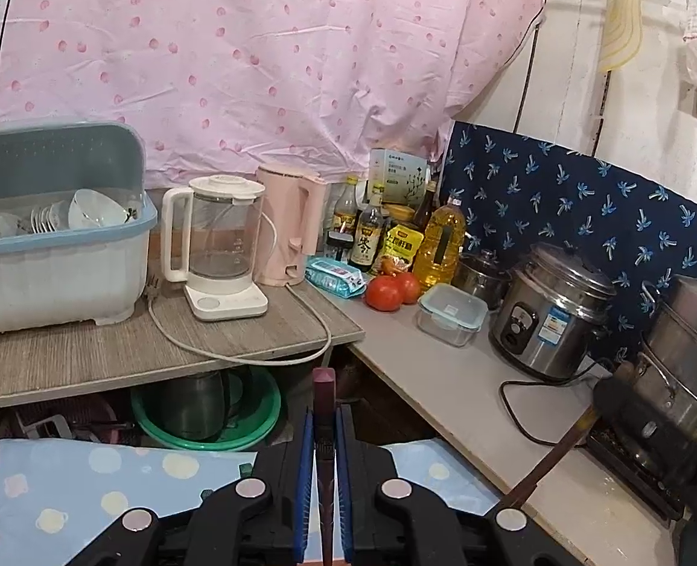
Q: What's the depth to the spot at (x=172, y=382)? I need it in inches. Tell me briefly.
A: The distance from the camera to the spot at (x=172, y=382) is 26.6 inches.
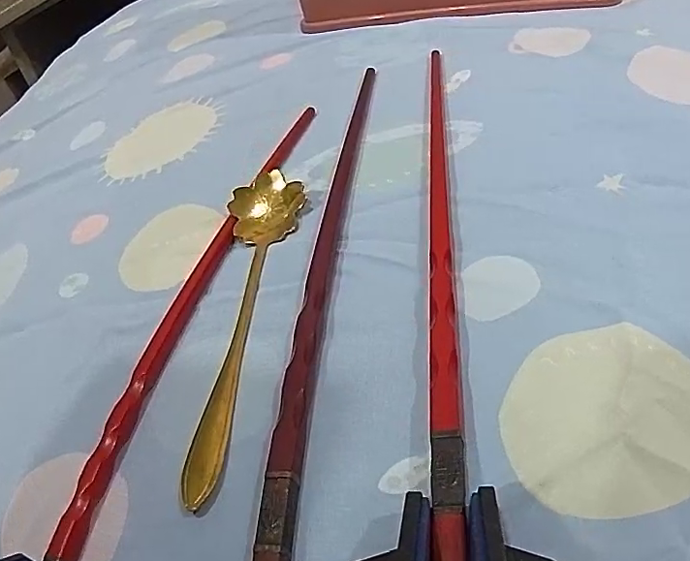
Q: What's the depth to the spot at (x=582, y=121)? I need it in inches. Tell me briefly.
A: The distance from the camera to the spot at (x=582, y=121) is 8.3 inches.
